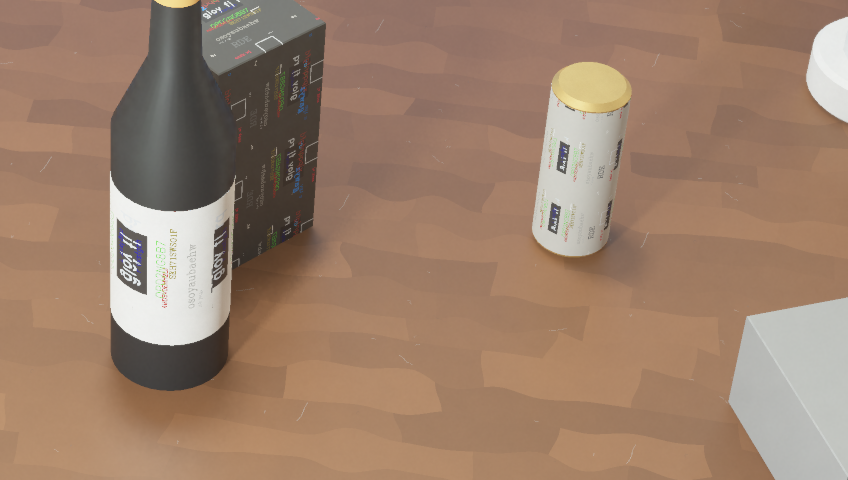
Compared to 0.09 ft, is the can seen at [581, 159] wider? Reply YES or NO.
YES

